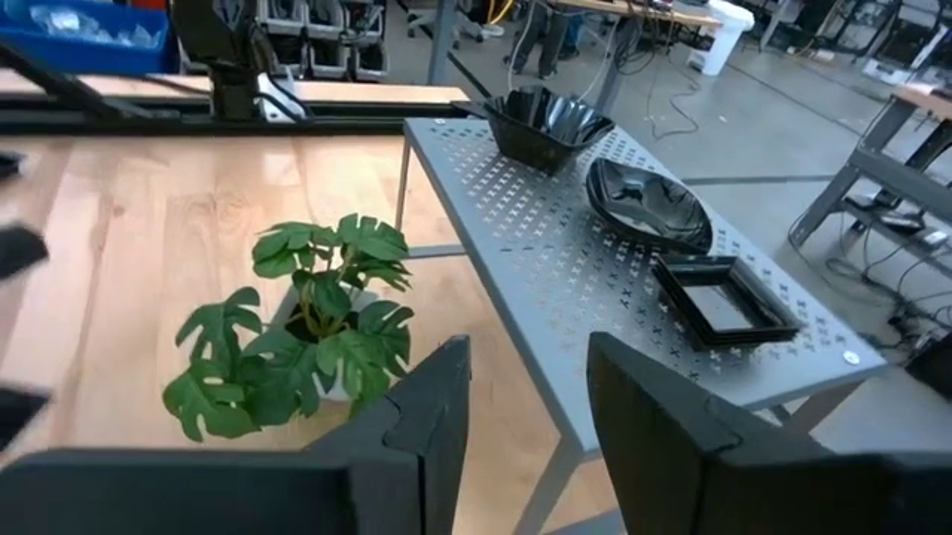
If this photo were cropped to just its left half, would most of the plant survive the crop?
Yes
If someone wants the gripper to touch the plant, which way, right or left, should they move it in the camera's view?
Left
Would the dark wavy plate at (649, 208) survive a crop that discards the right half of the image?
No
